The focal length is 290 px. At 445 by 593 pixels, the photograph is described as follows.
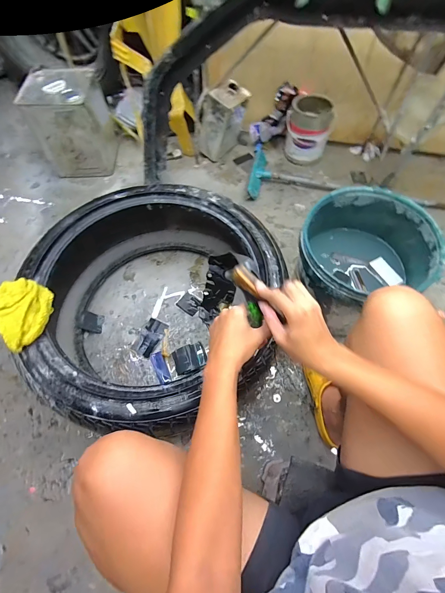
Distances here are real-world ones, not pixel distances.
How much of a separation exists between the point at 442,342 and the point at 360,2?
84.0 centimetres

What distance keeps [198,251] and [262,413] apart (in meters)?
0.559

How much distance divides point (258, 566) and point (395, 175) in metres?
1.254

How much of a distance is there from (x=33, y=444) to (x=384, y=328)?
0.870 meters

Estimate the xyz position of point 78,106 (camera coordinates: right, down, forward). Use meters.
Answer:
(-0.491, -0.646, 0.983)

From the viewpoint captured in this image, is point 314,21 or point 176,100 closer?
point 314,21

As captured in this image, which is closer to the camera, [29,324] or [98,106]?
[29,324]

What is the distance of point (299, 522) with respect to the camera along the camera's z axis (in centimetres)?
42.5

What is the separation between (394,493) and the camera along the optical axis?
13.80 inches

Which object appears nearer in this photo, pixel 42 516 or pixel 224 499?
pixel 224 499

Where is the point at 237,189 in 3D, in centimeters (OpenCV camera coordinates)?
(6.3, -44.4, 119.8)

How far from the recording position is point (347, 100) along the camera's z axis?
1.179 m

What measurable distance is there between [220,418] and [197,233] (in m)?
0.765

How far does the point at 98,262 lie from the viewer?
999 millimetres

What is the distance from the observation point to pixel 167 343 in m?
0.883

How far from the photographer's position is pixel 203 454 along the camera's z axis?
1.091 ft

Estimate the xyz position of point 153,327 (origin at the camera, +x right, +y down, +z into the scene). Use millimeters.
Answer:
(-216, 97, 906)

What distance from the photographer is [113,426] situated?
552mm

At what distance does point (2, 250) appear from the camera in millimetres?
1047

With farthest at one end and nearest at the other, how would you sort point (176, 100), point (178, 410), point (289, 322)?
point (176, 100) > point (178, 410) > point (289, 322)

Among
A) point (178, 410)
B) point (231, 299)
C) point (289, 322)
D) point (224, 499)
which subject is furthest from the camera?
point (231, 299)

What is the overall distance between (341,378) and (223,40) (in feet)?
3.319

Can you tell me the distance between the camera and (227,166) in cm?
125.6
